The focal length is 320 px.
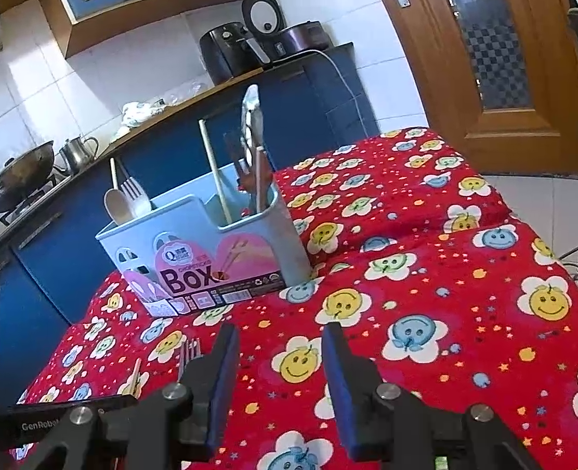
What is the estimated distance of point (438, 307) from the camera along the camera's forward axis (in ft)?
0.593

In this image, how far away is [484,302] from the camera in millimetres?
166

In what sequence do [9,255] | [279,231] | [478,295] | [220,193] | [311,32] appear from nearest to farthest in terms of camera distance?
[478,295] < [279,231] < [220,193] < [9,255] < [311,32]

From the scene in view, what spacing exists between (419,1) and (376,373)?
4.900 ft

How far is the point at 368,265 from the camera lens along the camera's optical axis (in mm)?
242

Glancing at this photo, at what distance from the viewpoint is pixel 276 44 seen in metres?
1.346

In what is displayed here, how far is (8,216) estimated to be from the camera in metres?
0.738

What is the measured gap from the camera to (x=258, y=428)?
0.519ft

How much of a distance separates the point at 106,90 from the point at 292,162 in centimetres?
87.5

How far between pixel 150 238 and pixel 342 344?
219 mm

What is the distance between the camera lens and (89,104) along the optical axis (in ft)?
3.524

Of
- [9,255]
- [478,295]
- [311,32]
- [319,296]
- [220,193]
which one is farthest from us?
[311,32]

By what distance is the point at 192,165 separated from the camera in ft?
3.001

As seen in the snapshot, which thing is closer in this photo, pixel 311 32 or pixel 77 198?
pixel 77 198

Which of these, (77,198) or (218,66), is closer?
(77,198)

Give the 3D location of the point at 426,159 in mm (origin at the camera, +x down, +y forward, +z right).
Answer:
(-97, 371, 174)

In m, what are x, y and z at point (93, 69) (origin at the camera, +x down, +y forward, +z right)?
(-0.732, 1.057, -0.837)

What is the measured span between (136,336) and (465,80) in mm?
1475

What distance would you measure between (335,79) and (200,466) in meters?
1.481

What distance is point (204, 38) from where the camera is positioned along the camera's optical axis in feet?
3.857

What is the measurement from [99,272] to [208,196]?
0.625 m

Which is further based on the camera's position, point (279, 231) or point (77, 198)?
point (77, 198)

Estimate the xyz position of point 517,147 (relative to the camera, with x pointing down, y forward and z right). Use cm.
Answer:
(-40.2, 112.0, 102.4)
